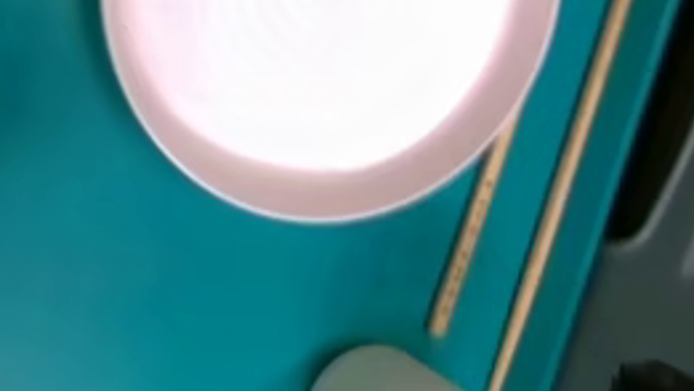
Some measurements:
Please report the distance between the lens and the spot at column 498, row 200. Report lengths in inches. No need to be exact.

~16 in

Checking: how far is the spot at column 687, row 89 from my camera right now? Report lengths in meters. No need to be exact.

~0.40 m

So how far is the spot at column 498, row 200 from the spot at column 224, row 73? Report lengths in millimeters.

~144 mm

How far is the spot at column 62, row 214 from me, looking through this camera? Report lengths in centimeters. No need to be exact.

~32 cm

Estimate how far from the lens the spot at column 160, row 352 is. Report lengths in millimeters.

~354 mm

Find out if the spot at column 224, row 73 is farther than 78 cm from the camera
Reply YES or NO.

NO

